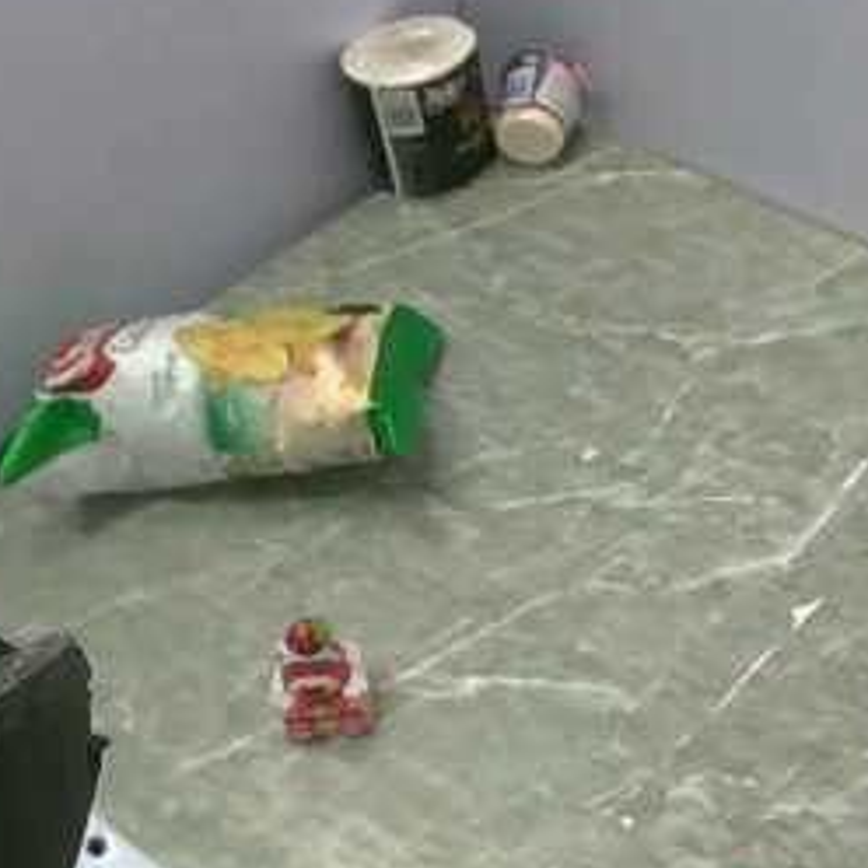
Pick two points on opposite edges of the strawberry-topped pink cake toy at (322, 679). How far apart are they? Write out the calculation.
True size ≈ 4.8 cm
Edges: (274, 679), (365, 679)
Size in the image = 365 - 274 = 91 px
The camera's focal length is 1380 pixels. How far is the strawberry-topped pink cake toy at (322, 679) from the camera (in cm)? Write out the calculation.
Depth = focal length × true size / size in the image = 1380 × 4.8 / 91 = 72.8 cm
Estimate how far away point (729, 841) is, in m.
0.682
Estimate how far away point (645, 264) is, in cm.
98.7
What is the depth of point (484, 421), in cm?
89.8
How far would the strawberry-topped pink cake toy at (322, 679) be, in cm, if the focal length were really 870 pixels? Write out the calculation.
Depth = focal length × true size / size in the image = 870 × 4.8 / 91 = 45.9 cm
